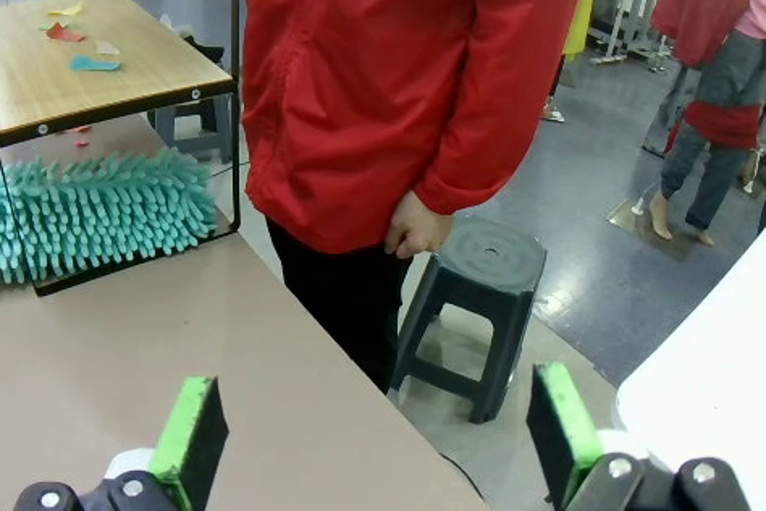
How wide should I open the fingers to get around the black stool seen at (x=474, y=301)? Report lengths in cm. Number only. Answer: 27.5
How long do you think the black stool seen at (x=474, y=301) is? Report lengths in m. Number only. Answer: 0.425
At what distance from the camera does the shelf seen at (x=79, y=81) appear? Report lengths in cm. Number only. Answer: 45.2
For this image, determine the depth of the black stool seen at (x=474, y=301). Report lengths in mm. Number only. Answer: 1266
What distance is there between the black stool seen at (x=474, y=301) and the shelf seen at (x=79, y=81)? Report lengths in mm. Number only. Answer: 1004
